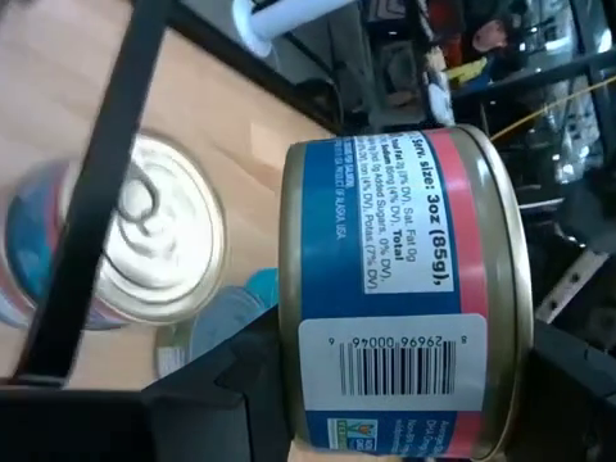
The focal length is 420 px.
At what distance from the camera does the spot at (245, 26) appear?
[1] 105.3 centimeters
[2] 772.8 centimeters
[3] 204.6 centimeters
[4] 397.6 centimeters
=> [3]
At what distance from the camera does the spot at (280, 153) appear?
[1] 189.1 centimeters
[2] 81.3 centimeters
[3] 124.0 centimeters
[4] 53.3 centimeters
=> [4]
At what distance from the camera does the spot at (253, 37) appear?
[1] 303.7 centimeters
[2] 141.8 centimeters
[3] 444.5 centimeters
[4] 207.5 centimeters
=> [4]
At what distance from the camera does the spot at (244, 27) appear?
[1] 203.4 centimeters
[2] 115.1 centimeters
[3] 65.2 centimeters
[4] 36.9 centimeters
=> [1]
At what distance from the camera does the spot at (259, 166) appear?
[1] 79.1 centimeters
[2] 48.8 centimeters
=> [2]
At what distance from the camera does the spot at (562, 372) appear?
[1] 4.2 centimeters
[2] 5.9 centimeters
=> [2]
